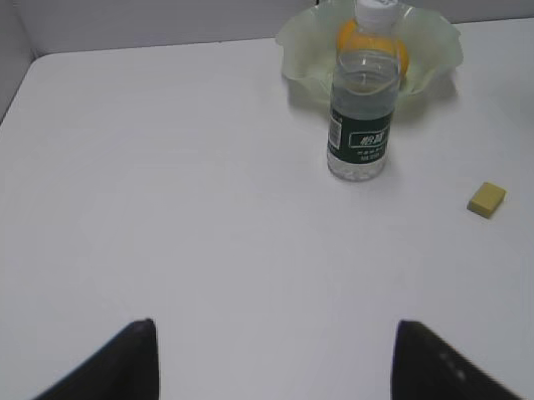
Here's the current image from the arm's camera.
(1) Looking at the wrist feed, should the fingers be moved up or down to point at the bottle?
Solution: up
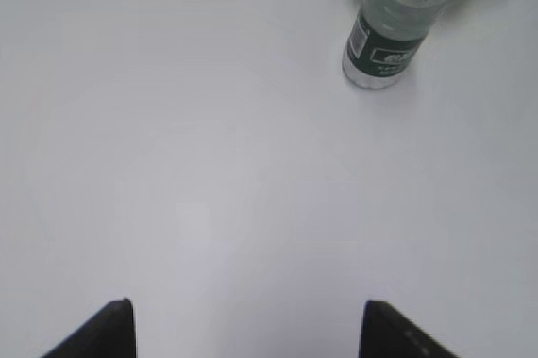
(2) Looking at the wrist feed, should the fingers be moved up or down to point at the bottle?
Solution: up
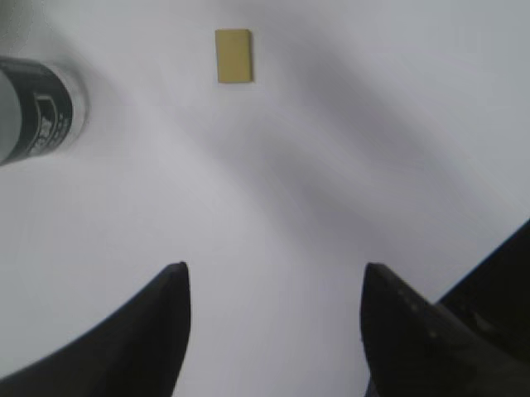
(3) Looking at the wrist feed, should the fingers be moved up or down to point at the bottle?
Solution: up
